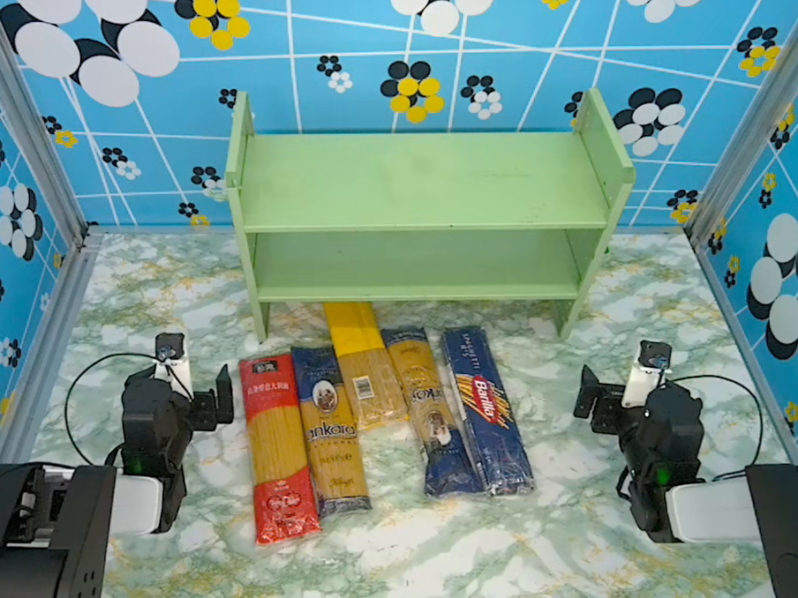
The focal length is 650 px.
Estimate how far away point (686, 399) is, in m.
0.741
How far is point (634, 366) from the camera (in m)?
0.827
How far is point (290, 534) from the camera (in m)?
0.848
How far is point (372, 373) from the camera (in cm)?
98.8
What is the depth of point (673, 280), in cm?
114.6
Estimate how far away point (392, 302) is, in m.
1.114
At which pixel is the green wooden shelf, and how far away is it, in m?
(464, 218), 0.859 m
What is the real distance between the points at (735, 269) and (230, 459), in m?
0.933
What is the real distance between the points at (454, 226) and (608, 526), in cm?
45.6
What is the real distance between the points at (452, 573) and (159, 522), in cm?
38.7
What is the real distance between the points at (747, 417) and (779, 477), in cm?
54.3
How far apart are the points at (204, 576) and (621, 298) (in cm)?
80.1
